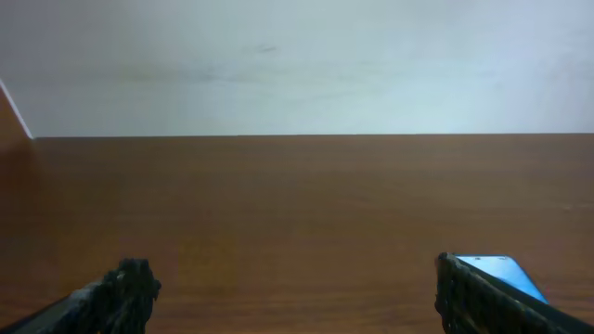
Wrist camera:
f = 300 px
Question: Camera distance of the point at [328, 45]?
Answer: approx. 21in

Question: Camera distance of the point at [181, 256]?
Answer: approx. 13in

Question: Camera distance of the point at [13, 106]?
Answer: approx. 23in

Question: Camera distance of the point at [122, 77]?
Answer: approx. 22in

Question: Camera distance of the point at [109, 62]?
Answer: approx. 22in

Question: Camera distance of the point at [405, 216]?
Answer: approx. 15in

Question: How far back from the lens is the point at [212, 180]?
Answer: approx. 19in

